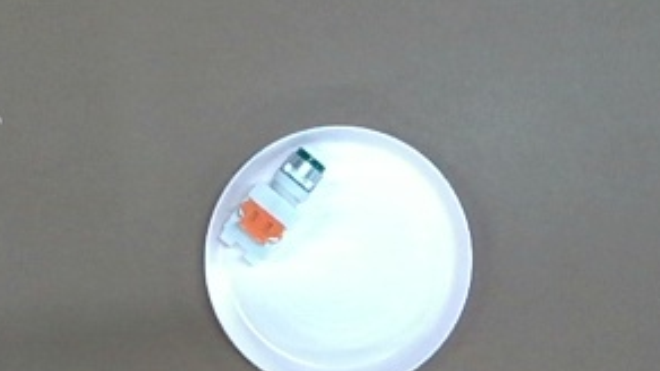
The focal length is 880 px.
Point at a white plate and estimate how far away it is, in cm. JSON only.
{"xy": [358, 295], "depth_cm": 62.1}
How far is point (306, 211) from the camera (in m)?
0.616
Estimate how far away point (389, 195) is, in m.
0.612
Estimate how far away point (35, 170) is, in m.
0.616
